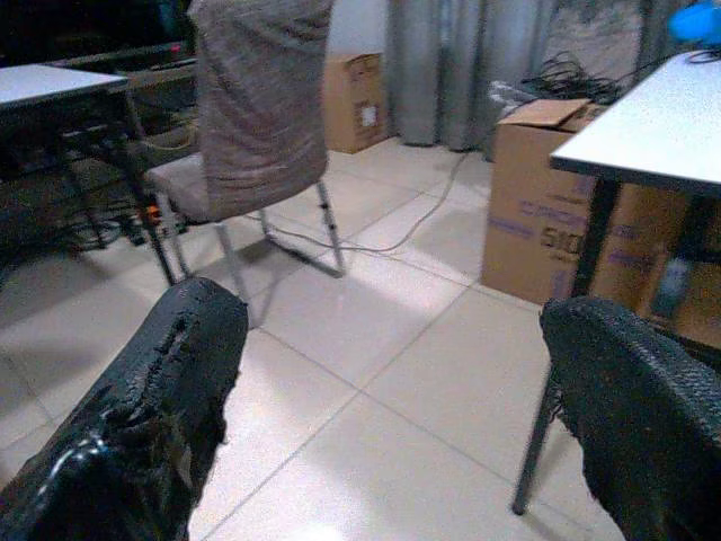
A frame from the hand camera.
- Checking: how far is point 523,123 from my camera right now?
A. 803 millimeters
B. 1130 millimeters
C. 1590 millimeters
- B
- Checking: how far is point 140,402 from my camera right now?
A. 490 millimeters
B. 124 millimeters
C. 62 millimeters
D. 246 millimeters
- C
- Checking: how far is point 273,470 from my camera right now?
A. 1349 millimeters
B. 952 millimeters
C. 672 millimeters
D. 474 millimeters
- B
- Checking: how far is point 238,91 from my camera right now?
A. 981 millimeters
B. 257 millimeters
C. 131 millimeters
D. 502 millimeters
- A
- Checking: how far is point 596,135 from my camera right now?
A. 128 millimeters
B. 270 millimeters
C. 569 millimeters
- C
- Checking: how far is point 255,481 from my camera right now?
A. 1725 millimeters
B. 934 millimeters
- B
